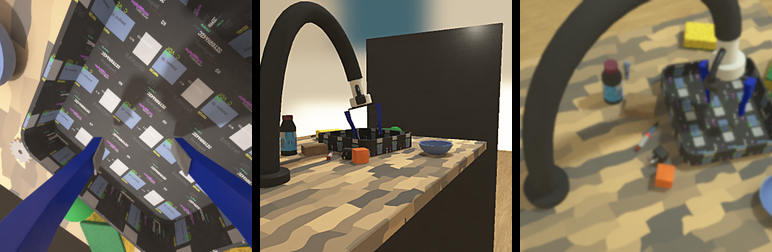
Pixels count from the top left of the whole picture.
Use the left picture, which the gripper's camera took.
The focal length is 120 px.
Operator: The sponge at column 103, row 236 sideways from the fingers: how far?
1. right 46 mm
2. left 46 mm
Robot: 2. left 46 mm
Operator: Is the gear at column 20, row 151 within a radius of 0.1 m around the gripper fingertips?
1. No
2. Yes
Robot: 1. No
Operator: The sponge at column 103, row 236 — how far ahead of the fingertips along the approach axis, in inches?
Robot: 0.2 in
